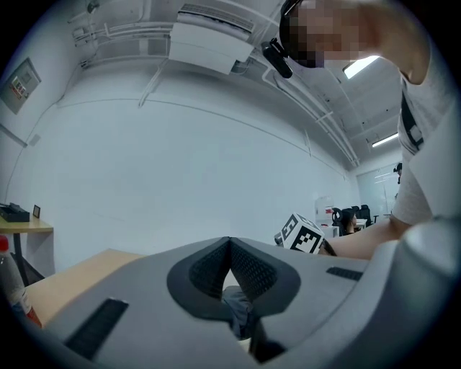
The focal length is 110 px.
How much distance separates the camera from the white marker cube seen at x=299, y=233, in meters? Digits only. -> 0.178
